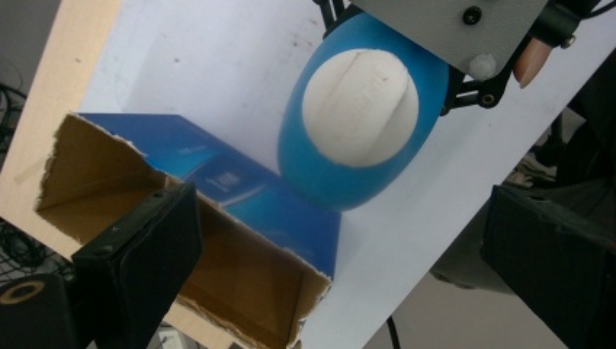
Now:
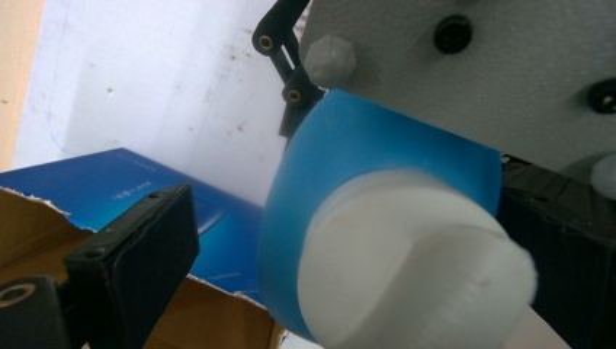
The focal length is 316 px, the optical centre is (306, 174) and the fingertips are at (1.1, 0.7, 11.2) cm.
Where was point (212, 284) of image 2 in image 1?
[265, 237]
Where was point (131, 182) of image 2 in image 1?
[190, 143]
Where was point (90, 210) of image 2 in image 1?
[162, 157]
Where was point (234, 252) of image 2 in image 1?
[280, 217]
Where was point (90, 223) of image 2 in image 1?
[162, 167]
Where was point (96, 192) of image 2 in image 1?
[163, 144]
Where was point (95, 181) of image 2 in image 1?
[161, 135]
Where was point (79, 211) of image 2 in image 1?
[153, 155]
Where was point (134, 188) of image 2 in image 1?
[193, 148]
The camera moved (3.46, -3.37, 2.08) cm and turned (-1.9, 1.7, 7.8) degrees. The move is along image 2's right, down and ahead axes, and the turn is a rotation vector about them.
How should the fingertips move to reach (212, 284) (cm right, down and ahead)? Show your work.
In image 1: (265, 237)
Lens distortion: small
With the camera's turn undone = (265, 237) rotated by (1.9, -1.7, -7.8) degrees = (264, 232)
Shift in x = 264 - 212 = 52 px
Pixels from centre = 264 - 306 = -42 px
Depth = (focal length * move right - pixels from centre * move ahead) / shift = (316 * 3.46 - (-42) * 2.08) / 52 = (1093.36 - (-87.36)) / 52 = 1180.72 / 52 = 22.7 cm
Right of the camera = (x - centre x) * depth / focal length = (212 - 306) * 22.7 / 316 = -6.8 cm
Down from the camera = (y - centre y) * depth / focal length = (284 - 174) * 22.7 / 316 = 7.9 cm
From the fingertips = (right, down, depth) - fingertips = (-6.8, 7.9, 22.7) - (1.1, 0.7, 11.2) = (-7.9, 7.2, 11.5) cm
Between the fingers? no
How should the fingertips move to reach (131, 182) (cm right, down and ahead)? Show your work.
In image 1: (190, 143)
Lens distortion: small
With the camera's turn undone = (190, 143) rotated by (1.9, -1.7, -7.8) degrees = (175, 149)
Shift in x = 175 - 131 = 44 px
Pixels from centre = 175 - 306 = -131 px
Depth = (focal length * move right - pixels from centre * move ahead) / shift = (316 * 3.46 - (-131) * 2.08) / 44 = (1093.36 - (-272.48)) / 44 = 1365.84 / 44 = 31.0 cm
Right of the camera ≈ -17.4 cm
Down from the camera ≈ 0.8 cm
From the fingertips = (right, down, depth) - fingertips = (-17.4, 0.8, 31.0) - (1.1, 0.7, 11.2) = (-18.5, 0.1, 19.8) cm
Between the fingers? no
